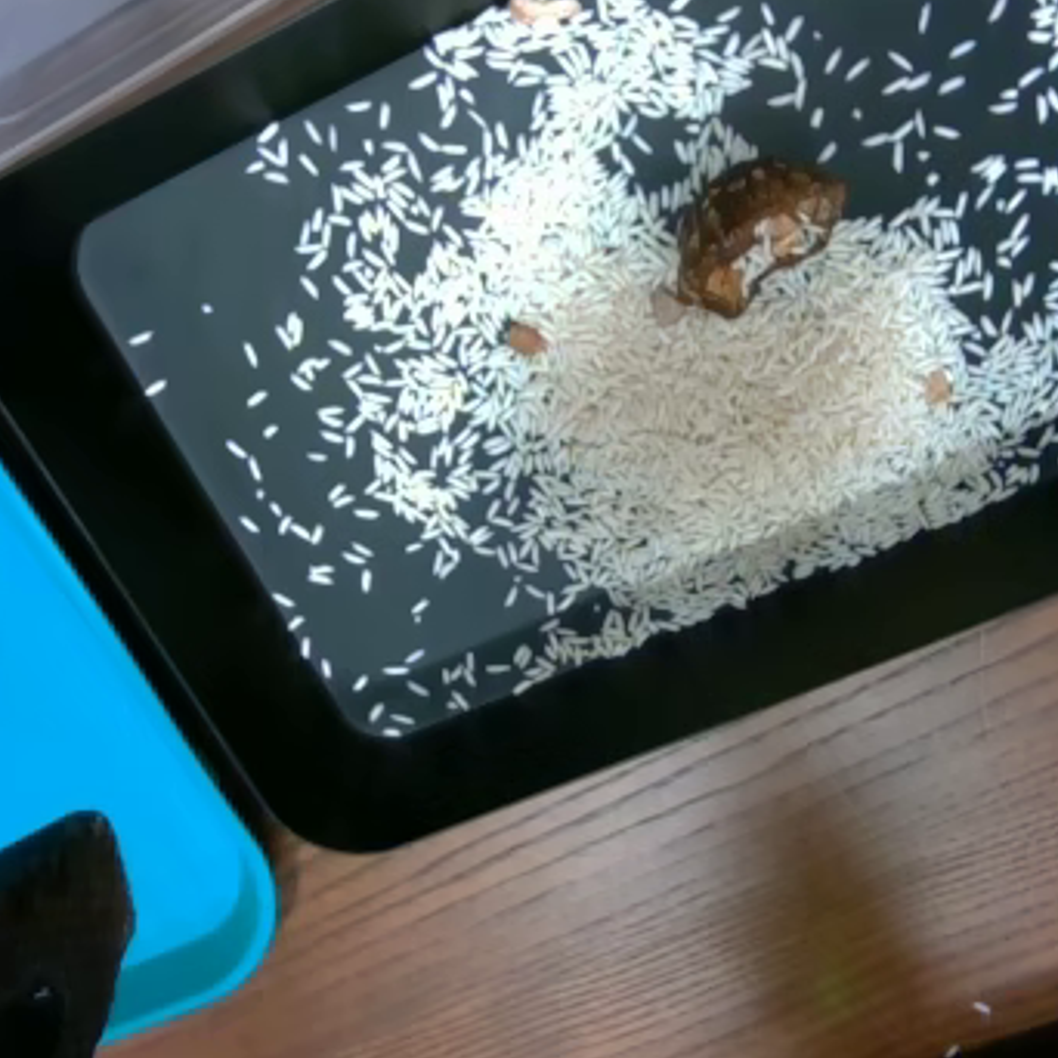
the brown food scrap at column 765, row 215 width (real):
27 mm.
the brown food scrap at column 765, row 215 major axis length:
42 mm.
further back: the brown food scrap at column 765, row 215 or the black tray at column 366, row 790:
The black tray.
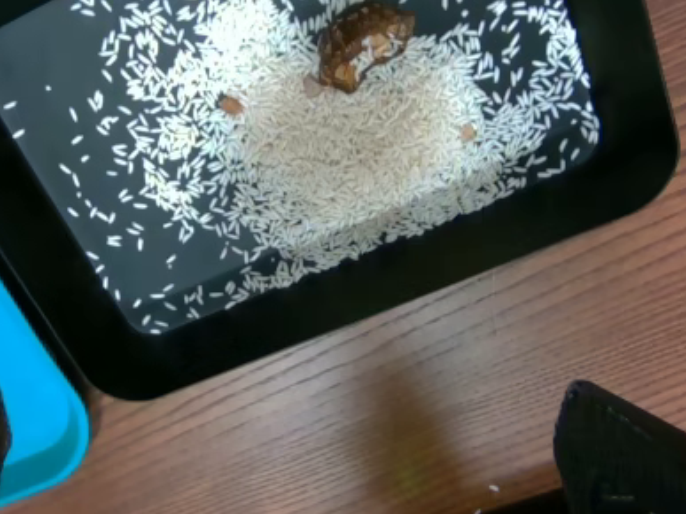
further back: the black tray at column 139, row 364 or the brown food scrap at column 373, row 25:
The black tray.
